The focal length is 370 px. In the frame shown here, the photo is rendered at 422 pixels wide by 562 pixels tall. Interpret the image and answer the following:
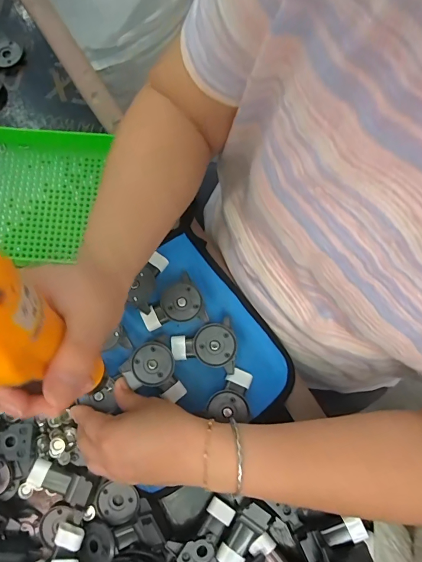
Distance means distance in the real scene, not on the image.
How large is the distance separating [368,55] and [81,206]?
30.1cm

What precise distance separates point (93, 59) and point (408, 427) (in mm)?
742

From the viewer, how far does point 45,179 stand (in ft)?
1.33

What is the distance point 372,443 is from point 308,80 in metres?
0.25

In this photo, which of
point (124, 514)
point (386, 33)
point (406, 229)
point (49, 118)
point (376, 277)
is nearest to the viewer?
point (386, 33)

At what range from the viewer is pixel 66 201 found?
403 mm

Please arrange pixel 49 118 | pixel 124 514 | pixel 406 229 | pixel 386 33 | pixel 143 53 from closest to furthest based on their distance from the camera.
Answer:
pixel 386 33
pixel 406 229
pixel 124 514
pixel 49 118
pixel 143 53

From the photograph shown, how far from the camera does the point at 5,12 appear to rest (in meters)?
0.47

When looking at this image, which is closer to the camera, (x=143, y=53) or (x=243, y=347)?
(x=243, y=347)

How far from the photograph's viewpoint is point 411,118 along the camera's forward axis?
0.691 ft

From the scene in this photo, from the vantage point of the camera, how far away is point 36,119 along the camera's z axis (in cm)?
43.5

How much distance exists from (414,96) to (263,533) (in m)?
0.37

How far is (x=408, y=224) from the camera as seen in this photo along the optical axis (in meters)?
0.24

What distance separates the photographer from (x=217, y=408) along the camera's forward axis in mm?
352

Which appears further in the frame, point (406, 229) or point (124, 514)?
point (124, 514)

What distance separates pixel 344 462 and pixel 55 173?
1.311 ft

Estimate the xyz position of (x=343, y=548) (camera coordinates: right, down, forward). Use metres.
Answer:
(0.122, 0.252, 0.339)

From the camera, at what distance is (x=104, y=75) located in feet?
2.35

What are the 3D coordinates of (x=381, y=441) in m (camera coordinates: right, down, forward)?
(0.125, 0.120, 0.277)

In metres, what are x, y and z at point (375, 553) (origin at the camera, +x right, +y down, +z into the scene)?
(0.155, 0.263, 0.349)

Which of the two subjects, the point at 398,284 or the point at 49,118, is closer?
the point at 398,284

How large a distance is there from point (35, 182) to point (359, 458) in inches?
16.16

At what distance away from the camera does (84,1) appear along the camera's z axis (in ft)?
2.27
